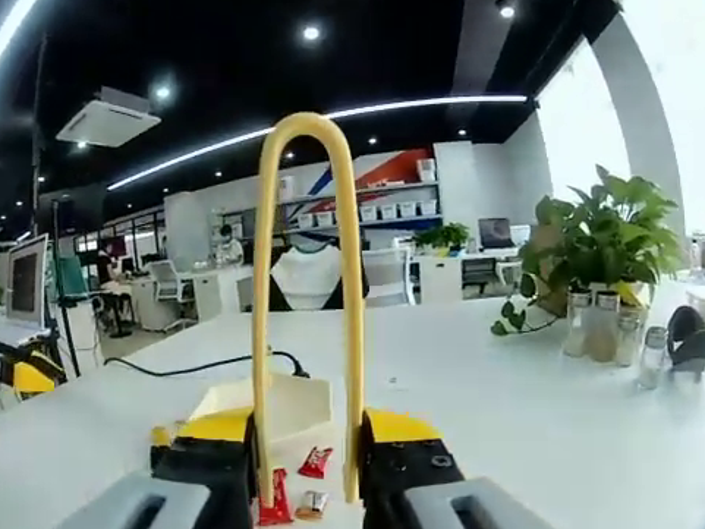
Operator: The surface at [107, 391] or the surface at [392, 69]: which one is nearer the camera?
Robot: the surface at [107, 391]
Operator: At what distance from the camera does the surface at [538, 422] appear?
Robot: 1.0 ft
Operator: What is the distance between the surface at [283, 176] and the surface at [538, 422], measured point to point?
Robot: 17.9 ft
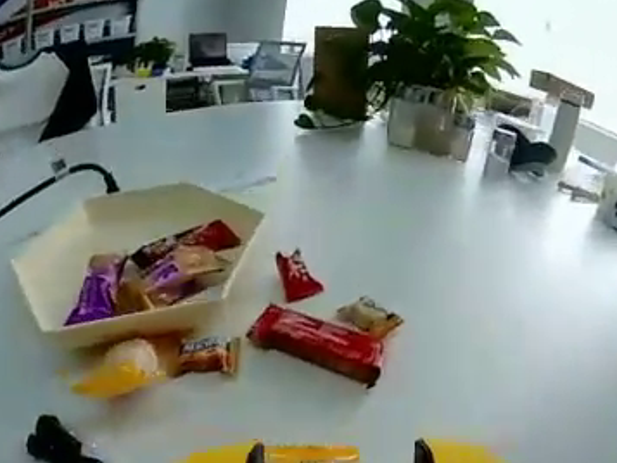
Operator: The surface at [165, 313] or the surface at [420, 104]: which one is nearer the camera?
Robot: the surface at [165, 313]
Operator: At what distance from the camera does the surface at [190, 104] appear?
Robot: 11.3 ft
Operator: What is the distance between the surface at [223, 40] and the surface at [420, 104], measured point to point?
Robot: 9.3 ft
